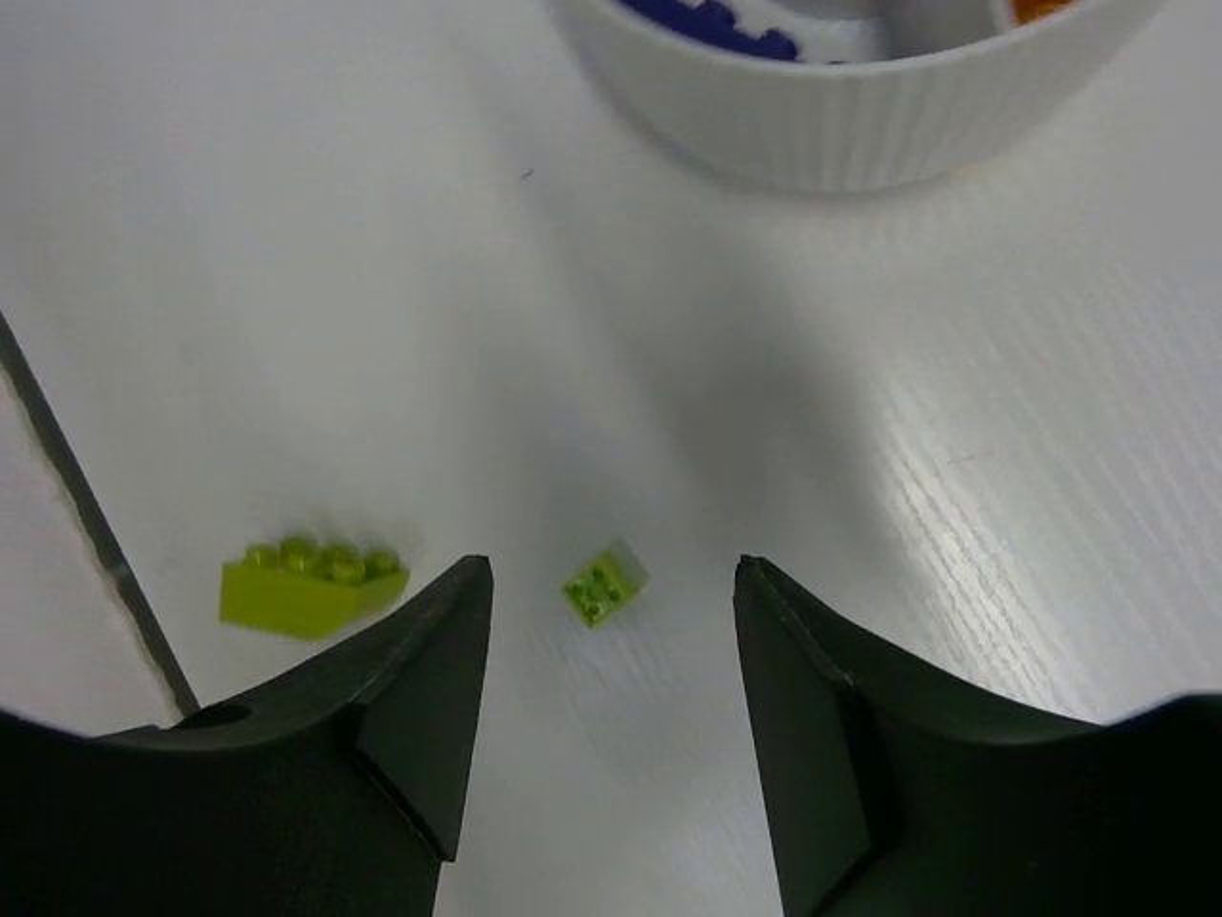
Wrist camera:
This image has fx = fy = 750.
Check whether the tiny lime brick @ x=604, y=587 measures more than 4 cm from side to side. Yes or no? No.
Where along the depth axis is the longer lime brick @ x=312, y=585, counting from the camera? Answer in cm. Approximately 22.2 cm.
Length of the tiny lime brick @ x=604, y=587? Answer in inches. Approximately 1.0 in.
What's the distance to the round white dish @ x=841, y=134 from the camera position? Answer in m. Approximately 0.142 m.
